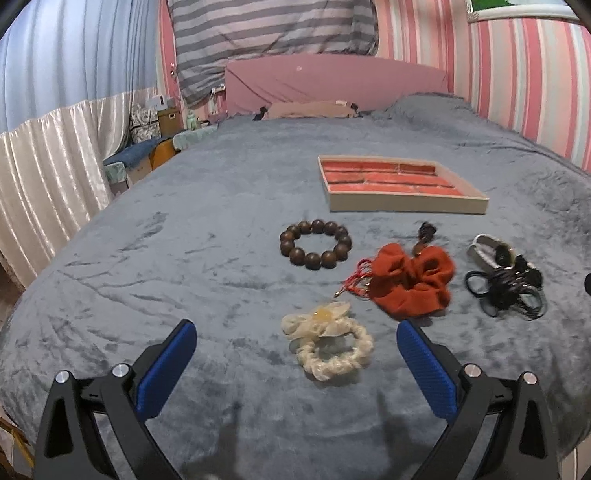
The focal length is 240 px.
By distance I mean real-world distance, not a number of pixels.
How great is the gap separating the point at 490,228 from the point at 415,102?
1570 millimetres

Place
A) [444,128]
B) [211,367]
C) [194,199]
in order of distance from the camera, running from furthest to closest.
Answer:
1. [444,128]
2. [194,199]
3. [211,367]

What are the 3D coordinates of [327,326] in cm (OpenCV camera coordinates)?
(2.6, 7.0, 18.9)

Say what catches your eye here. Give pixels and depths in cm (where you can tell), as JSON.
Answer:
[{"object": "cream scrunchie", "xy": [328, 350], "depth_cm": 19.2}, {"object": "brown bead bracelet", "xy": [315, 243]}, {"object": "pink headboard", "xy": [334, 83], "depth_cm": 168.5}, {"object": "white-strap watch", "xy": [491, 252], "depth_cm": 28.8}, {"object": "orange scrunchie", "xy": [411, 279], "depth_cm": 22.8}]

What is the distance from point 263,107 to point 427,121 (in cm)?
129.7

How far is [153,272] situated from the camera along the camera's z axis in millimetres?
289

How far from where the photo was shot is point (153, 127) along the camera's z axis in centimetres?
168.1

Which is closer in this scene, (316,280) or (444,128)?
(316,280)

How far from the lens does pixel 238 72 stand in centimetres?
167.5

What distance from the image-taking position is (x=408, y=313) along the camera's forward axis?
0.200 m

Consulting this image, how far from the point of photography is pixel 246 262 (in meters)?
0.300

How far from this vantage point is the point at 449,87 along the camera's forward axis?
1.556 metres

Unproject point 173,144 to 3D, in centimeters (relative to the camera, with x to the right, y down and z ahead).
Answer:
(-103.1, -81.5, 175.9)

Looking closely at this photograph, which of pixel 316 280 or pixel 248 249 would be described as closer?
pixel 316 280

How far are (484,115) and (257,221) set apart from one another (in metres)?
1.954

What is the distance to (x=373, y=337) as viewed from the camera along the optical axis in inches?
7.81

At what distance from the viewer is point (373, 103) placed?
1722 mm

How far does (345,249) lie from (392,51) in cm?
227.4
